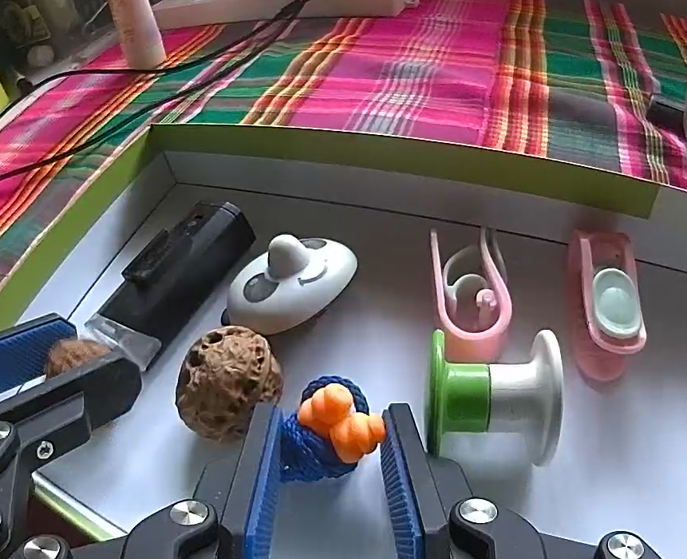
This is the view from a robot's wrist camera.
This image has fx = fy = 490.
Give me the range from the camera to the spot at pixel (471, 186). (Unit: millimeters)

That's 162 millimeters.

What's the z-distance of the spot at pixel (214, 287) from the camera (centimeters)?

17.0 centimeters from the camera.

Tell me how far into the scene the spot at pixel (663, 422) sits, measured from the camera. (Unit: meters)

It's roughly 0.117 meters from the lens.

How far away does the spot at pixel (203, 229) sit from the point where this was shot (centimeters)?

16.6 centimeters or so.

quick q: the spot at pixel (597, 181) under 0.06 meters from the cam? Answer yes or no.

No.

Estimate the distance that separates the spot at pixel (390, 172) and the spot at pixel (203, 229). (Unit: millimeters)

It's about 69 millimeters.

